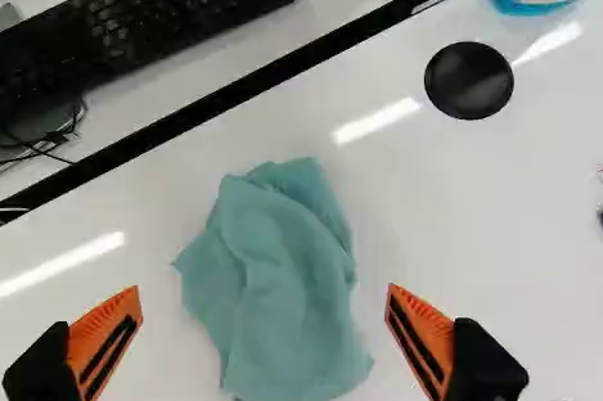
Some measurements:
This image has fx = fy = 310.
**Question:** In a smallest-to-largest lineup, would putting the round black cap near (468, 77) before the green towel near (268, 271) be a mistake?
**Answer:** no

**Question:** Set down on a tray, which would leave less free space on it, the round black cap near (468, 77) or the green towel near (268, 271)?
**Answer:** the green towel

